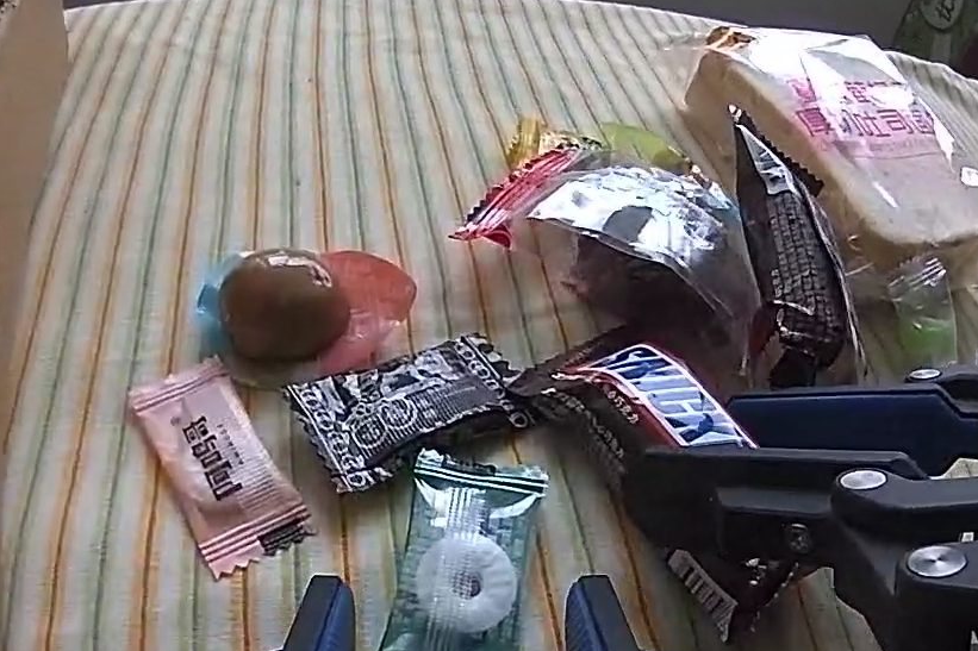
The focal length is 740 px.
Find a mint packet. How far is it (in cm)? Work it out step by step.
Position in the image: (450, 639)
Endpoints: (398, 570), (522, 585)
Apparent size = sqrt((522 - 398)**2 + (585 - 570)**2) = 125 px
Real size ~ 2.2 cm
Depth = focal length * real size / apparent size = 740 * 2.2 / 125 = 13.0 cm
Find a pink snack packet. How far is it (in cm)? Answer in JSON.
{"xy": [245, 511], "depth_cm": 13.1}
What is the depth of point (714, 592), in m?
0.125
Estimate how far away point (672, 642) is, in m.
0.128
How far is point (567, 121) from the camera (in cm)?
22.5
